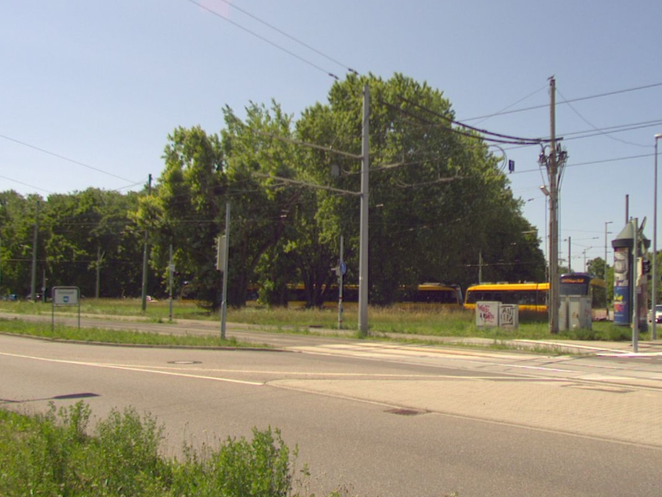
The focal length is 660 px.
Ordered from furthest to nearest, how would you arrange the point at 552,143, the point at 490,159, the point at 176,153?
the point at 490,159, the point at 176,153, the point at 552,143

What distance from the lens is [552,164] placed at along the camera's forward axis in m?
28.0

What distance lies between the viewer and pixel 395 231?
1959 inches

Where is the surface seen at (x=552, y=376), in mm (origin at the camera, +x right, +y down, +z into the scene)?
(5103, 2849, 14924)

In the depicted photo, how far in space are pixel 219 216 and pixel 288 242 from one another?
5.86 meters

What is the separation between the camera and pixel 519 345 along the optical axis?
2455 centimetres

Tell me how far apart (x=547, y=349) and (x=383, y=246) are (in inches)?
1172

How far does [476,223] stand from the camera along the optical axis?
46955mm

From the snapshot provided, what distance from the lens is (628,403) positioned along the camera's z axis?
1030 centimetres

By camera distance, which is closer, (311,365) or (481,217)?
(311,365)

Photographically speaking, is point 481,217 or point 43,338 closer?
point 43,338

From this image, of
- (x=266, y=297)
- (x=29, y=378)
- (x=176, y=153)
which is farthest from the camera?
(x=266, y=297)

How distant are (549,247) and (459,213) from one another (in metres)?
19.5

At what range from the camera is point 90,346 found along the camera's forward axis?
74.0ft

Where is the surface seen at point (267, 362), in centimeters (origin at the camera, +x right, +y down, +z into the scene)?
(-164, 285, 1690)

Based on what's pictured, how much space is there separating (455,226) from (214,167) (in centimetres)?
1762

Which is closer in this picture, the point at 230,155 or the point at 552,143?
the point at 552,143

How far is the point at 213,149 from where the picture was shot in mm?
45007

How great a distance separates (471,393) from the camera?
444 inches

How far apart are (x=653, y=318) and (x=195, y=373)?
22.0m

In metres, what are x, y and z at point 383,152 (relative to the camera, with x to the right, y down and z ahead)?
(3.86, -6.90, 49.03)

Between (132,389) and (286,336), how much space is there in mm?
18501

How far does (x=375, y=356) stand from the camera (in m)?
19.6
